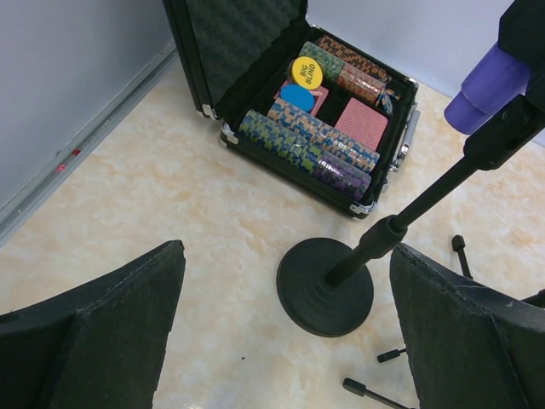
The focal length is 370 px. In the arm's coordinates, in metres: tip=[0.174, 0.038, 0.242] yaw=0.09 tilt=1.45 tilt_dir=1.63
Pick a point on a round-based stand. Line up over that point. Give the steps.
Round-based stand: pixel (325, 285)
Going straight down, the gripper lands at: (209, 359)
Offset right in the image ≈ 0.111 m
Offset up in the image ≈ 0.076 m
Image right, in the arm's axes = (cos(yaw), sin(yaw)) = (cos(0.09), sin(0.09)) = (0.996, 0.090)
Image up, in the arm's axes = (-sin(yaw), cos(yaw)) = (-0.090, 0.996)
Move = offset right · image right + offset up · image up = 0.111 · (0.996, 0.090) + 0.076 · (-0.090, 0.996) = (0.104, 0.086) m
Goal = tip + move = (0.174, 0.038) + (0.104, 0.086) = (0.278, 0.124) m
Length of the move = √(0.104² + 0.086²) = 0.135 m
Lined up already (within 0.02 m)? 0.135 ≥ 0.02, so no
